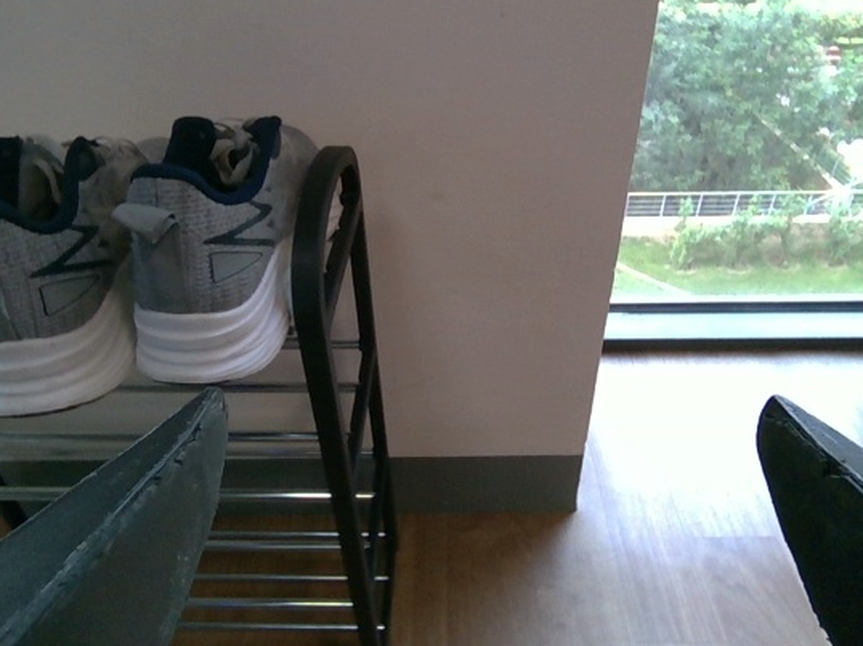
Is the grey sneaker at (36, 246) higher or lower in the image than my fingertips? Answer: higher
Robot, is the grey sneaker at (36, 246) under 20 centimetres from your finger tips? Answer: no
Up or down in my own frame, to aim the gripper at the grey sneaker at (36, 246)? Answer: down
